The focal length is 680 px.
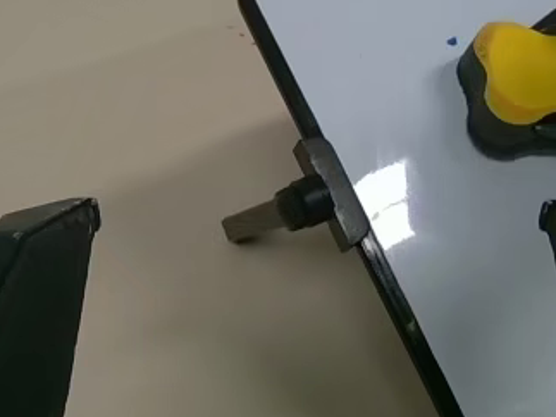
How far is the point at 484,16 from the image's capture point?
0.22m

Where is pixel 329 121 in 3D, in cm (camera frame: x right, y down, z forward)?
(1.6, -2.6, 20.5)

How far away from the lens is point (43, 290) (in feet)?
0.26

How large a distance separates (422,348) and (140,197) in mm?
165

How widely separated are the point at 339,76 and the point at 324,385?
10.4 centimetres

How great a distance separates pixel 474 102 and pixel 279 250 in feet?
0.36

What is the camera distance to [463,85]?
0.685 ft

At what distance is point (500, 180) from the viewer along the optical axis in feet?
0.69

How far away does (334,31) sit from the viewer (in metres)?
0.21

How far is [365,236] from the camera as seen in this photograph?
198mm

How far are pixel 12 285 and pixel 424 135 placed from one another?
0.16 metres

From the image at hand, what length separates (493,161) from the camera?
0.692ft

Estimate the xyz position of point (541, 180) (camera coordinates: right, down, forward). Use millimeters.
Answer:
(81, -9, 211)

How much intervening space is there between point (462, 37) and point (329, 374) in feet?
0.40

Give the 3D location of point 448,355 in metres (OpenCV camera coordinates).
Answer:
(0.047, 0.041, 0.192)

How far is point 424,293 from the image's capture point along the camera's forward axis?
0.20 metres

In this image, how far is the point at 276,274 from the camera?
0.27 m

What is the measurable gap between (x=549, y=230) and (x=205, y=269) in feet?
0.61
